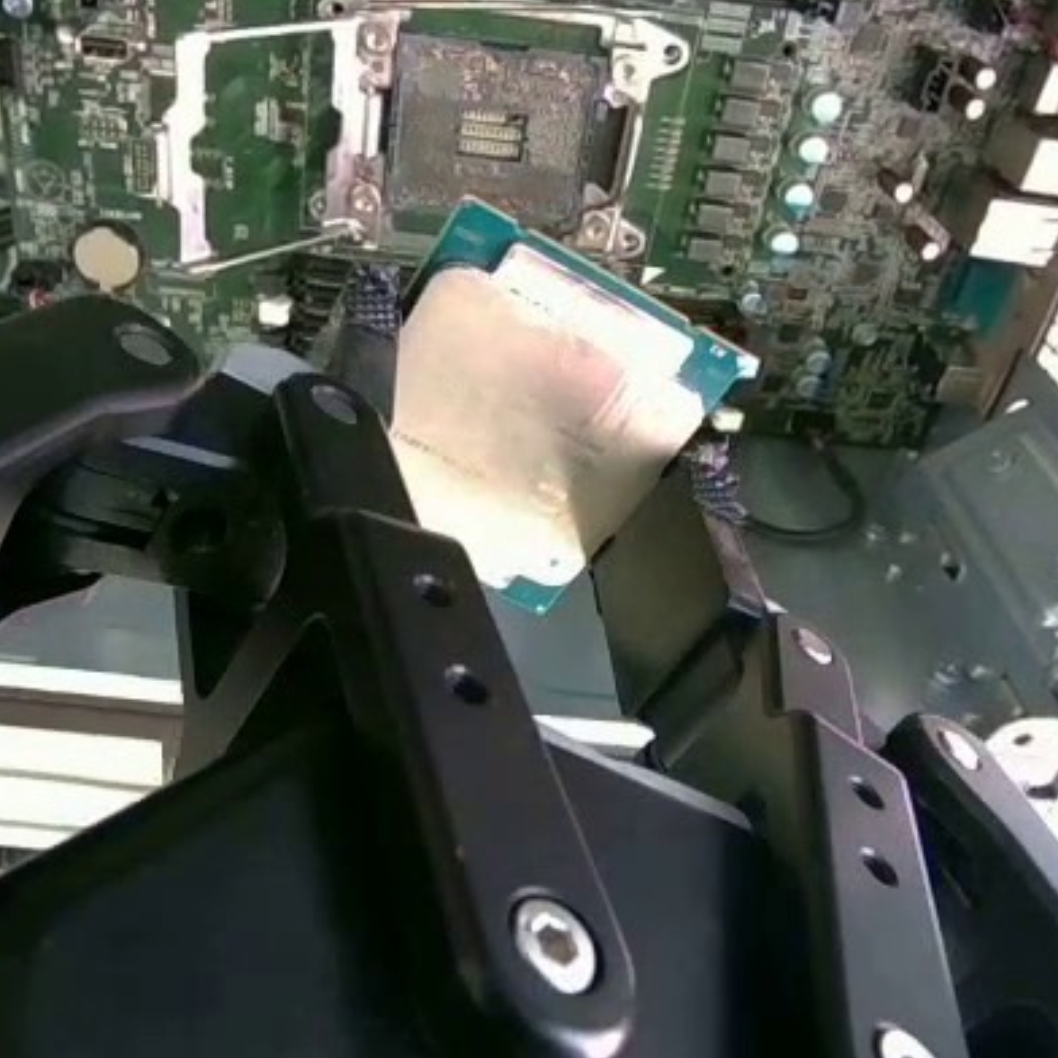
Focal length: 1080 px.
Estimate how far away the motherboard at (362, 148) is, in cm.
31.7
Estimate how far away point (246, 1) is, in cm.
29.2
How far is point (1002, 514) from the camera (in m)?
0.28
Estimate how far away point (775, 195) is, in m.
0.32
